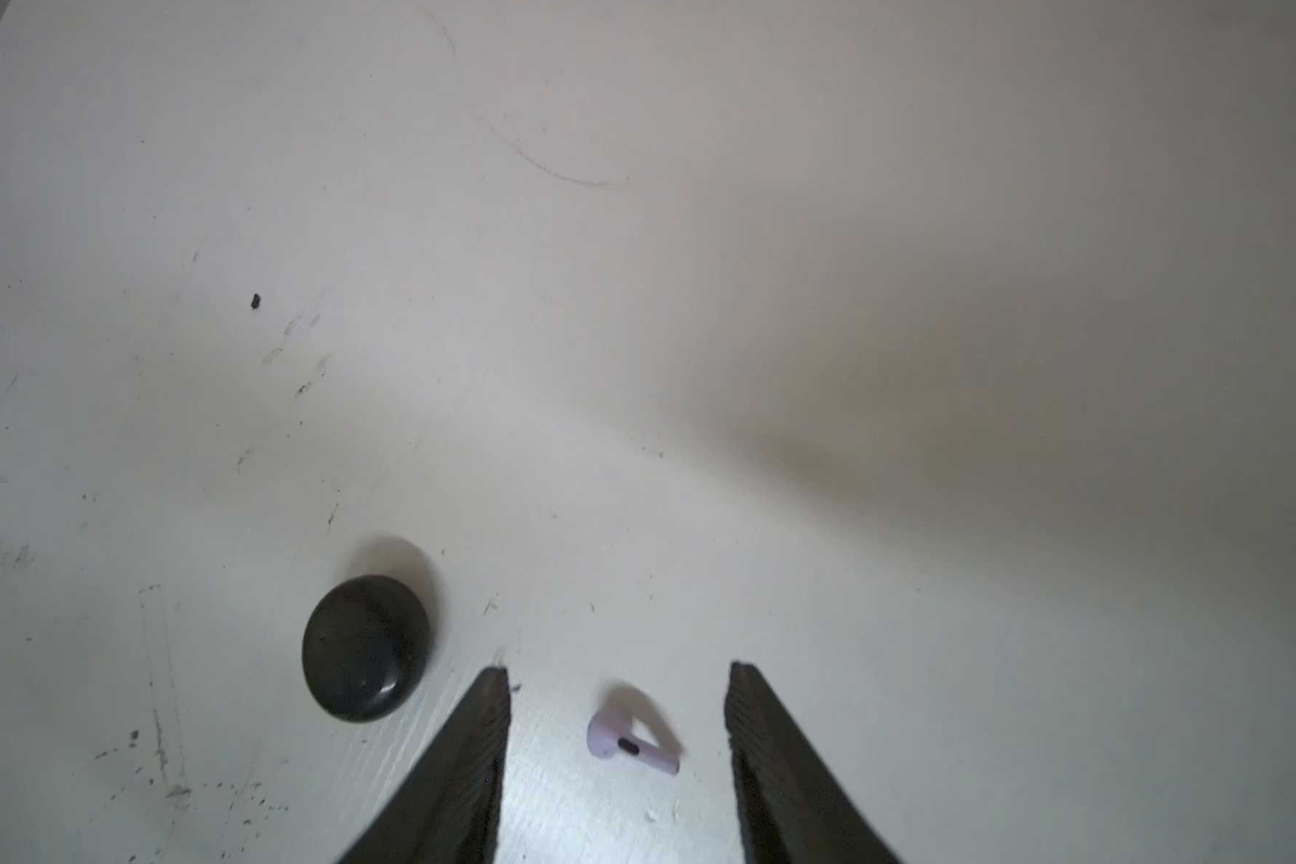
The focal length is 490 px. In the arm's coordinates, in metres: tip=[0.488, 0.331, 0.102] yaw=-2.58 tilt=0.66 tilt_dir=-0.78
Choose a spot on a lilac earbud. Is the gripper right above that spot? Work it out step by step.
Lilac earbud: pixel (610, 738)
Where the gripper would land: (654, 605)
Gap right in the picture ≈ -0.017 m
Gap up in the picture ≈ -0.044 m
Picture right, in the arm's axes = (cos(yaw), sin(yaw)) = (cos(-2.58), sin(-2.58)) = (-0.846, -0.533)
Picture up, in the arm's axes = (-sin(yaw), cos(yaw)) = (0.533, -0.846)
Move = gap right × picture right + gap up × picture up = -0.017 × (-0.846, -0.533) + (-0.044) × (0.533, -0.846) = (-0.009, 0.046) m
Target = tip + move = (0.488, 0.331) + (-0.009, 0.046) = (0.479, 0.377) m
Length of the move = √((-0.009)² + 0.046²) = 0.047 m
Lined up (within 0.02 m)? 0.047 ≥ 0.02, so no
